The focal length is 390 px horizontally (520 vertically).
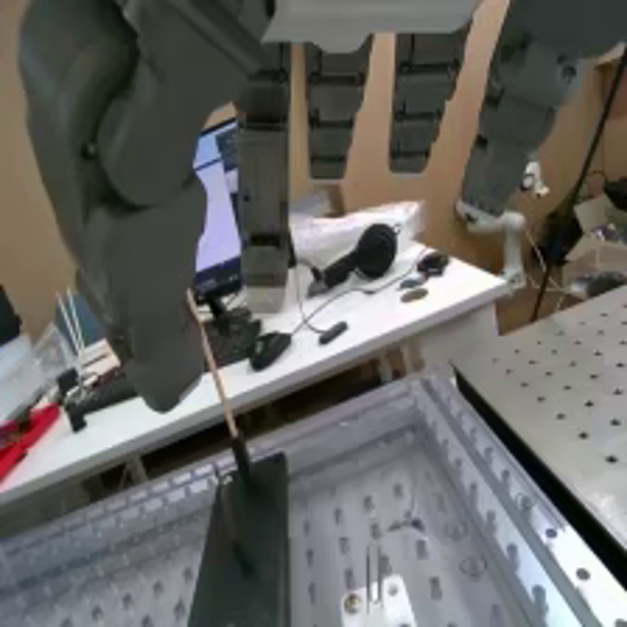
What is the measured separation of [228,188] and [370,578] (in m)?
0.892

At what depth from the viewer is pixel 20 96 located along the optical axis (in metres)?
2.452

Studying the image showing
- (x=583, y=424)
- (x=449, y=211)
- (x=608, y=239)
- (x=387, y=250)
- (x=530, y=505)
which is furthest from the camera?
(x=449, y=211)

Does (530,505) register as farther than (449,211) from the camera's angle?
No

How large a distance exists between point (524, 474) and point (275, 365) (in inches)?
21.33

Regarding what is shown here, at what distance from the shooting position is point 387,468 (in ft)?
1.061

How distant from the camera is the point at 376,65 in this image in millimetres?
2355

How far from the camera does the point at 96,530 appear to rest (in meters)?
0.383

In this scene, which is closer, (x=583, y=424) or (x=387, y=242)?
(x=583, y=424)

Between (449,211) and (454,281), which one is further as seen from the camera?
(449,211)

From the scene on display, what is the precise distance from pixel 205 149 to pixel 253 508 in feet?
2.788

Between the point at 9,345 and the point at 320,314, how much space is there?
3.318ft

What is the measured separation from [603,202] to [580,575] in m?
2.673

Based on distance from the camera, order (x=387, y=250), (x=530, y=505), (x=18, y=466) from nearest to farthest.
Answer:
1. (x=530, y=505)
2. (x=18, y=466)
3. (x=387, y=250)

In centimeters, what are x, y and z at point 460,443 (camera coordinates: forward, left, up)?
(31.8, -11.9, -8.2)

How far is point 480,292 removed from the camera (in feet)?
2.389

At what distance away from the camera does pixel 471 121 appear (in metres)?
2.483

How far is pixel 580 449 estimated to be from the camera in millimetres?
276

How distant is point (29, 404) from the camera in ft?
3.950

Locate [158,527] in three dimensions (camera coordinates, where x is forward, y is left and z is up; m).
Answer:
(0.358, 0.150, -0.153)

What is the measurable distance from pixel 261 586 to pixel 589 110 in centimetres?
337.0

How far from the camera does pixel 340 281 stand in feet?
3.391

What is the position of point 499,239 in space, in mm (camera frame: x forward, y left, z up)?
(2684, -1279, 386)
